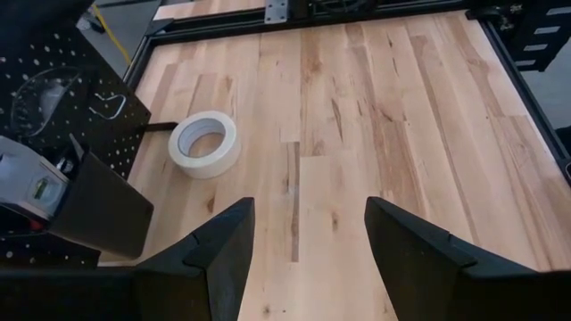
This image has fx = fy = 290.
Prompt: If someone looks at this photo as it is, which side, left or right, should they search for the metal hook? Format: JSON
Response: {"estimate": "left"}

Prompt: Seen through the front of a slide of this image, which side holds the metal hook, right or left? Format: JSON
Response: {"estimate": "left"}

